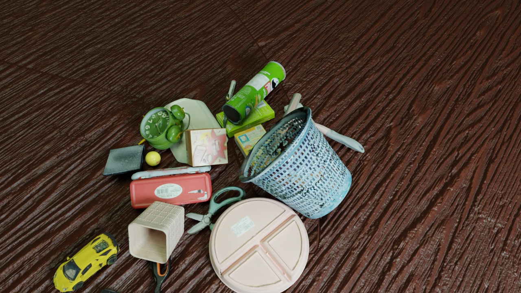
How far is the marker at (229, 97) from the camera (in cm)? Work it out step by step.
Opposite edges: (235, 80), (223, 111)
Actual size across the view ≈ 10.4 cm
Size in pixels = √((235 − 223)² + (111 − 80)²) = 33 px
Focal length ≈ 370 px
Depth = focal length × actual size / size in pixels = 370 × 10.4 / 33 = 116.6 cm
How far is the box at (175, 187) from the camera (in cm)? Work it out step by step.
Opposite edges: (129, 190), (211, 183)
Actual size across the view ≈ 21.2 cm
Size in pixels = √((211 − 129)² + (190 − 183)²) = 82 px
Depth = focal length × actual size / size in pixels = 370 × 21.2 / 82 = 95.7 cm
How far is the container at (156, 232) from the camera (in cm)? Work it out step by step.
Opposite edges: (156, 201), (157, 262)
Actual size across the view ≈ 13.9 cm
Size in pixels = √((157 − 156)² + (262 − 201)²) = 61 px
Depth = focal length × actual size / size in pixels = 370 × 13.9 / 61 = 84.3 cm
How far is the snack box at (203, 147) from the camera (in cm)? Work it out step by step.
Opposite edges: (186, 147), (227, 147)
Actual size across the view ≈ 10.8 cm
Size in pixels = 227 − 186 = 41 px
Depth = focal length × actual size / size in pixels = 370 × 10.8 / 41 = 97.5 cm
